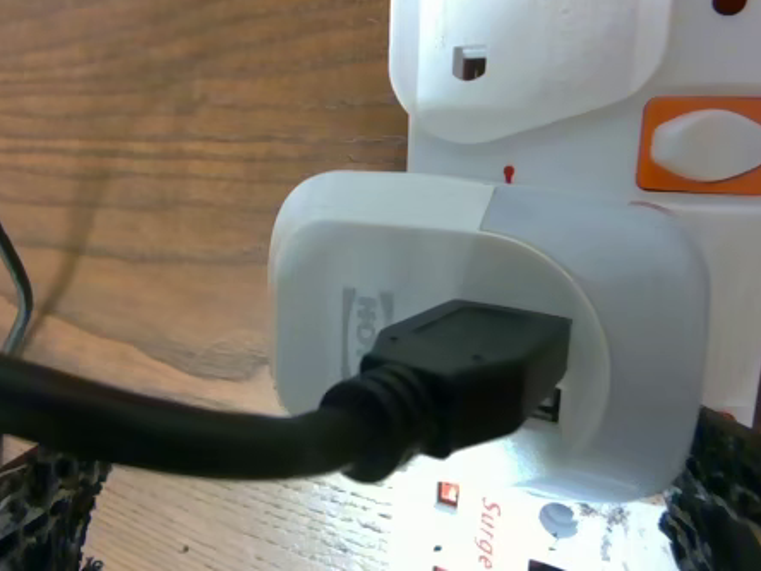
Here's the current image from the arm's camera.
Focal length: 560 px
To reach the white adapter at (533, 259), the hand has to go right.
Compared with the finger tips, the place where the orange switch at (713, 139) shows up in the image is higher.
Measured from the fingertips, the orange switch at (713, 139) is 8.0 cm away.
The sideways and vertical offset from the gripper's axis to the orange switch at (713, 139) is 5.9 cm right and 5.2 cm up.
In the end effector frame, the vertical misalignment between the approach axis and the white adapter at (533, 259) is 4.2 cm up.
